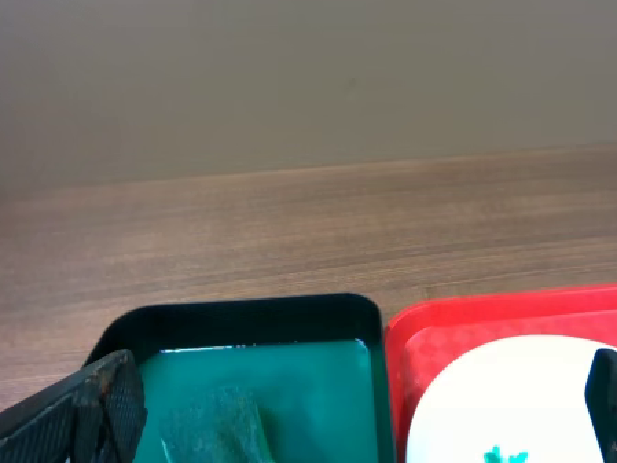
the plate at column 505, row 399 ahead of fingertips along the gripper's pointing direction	12.7 centimeters.
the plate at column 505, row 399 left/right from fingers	8.6 centimeters right.
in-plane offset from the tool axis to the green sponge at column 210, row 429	9.2 centimeters left, then 15.7 centimeters down.
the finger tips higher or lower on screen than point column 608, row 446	Higher.
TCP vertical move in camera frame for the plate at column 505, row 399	Down.
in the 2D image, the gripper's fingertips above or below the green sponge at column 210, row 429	Above.
